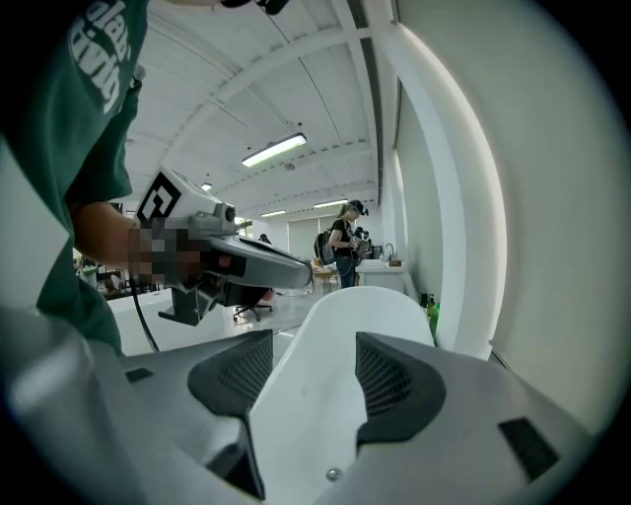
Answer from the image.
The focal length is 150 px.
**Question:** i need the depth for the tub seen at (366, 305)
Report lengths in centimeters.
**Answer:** That's 103.5 cm.

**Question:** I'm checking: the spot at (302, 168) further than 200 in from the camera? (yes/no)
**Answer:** no

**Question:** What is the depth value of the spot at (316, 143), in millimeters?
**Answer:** It's roughly 2261 mm from the lens.

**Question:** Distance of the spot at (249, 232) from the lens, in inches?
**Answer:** 206.6 in from the camera.

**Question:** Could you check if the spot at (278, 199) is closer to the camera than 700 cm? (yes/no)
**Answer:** yes

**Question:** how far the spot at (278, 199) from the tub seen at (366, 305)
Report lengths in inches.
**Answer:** 167.6 in or so.

